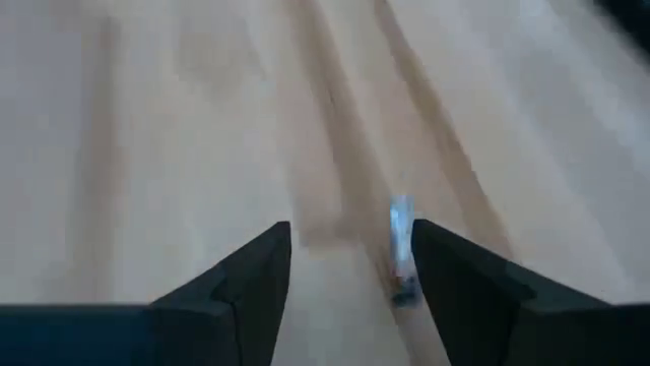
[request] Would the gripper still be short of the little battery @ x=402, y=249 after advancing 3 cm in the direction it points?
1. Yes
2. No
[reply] 2
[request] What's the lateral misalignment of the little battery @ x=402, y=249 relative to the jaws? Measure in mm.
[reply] right 20 mm
